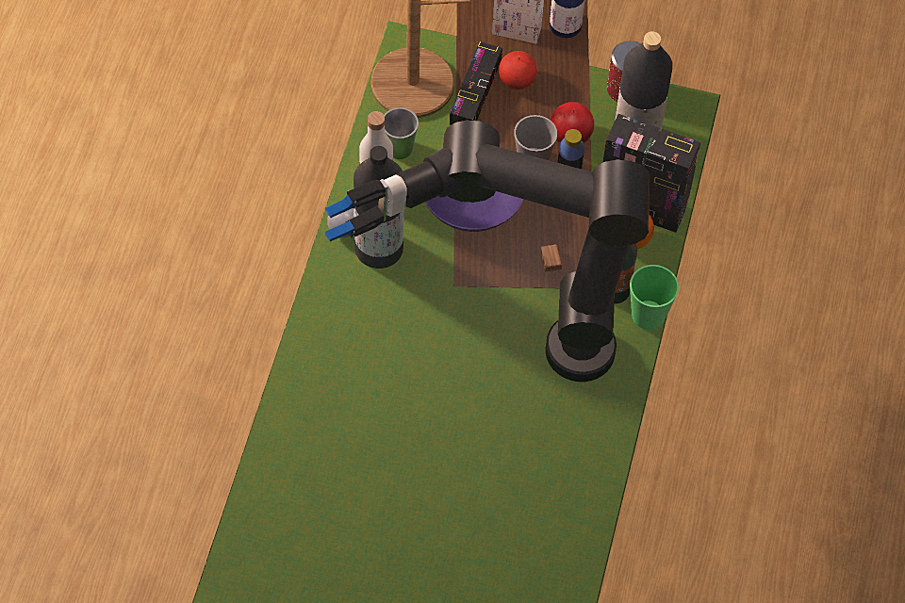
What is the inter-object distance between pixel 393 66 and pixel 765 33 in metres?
1.446

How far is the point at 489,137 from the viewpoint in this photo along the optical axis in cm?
389.6

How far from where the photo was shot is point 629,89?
4.197 m

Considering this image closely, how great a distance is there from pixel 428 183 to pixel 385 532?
603 millimetres

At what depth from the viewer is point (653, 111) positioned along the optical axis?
13.910 feet

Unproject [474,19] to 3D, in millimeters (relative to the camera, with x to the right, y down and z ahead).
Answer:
(43, -546, 4512)

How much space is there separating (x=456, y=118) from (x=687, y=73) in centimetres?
129.3

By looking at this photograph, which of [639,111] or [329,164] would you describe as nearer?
[639,111]

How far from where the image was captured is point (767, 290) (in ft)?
17.135

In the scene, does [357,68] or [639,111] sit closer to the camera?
[639,111]

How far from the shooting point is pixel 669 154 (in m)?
4.108

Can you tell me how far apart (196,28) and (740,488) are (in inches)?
67.20

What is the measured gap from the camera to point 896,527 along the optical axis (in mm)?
4940

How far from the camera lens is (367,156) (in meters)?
4.177

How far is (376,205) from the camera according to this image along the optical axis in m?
4.043

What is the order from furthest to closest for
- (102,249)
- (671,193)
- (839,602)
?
(102,249)
(839,602)
(671,193)

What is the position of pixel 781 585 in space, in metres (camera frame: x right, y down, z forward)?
(0.687, 0.592, 4.866)
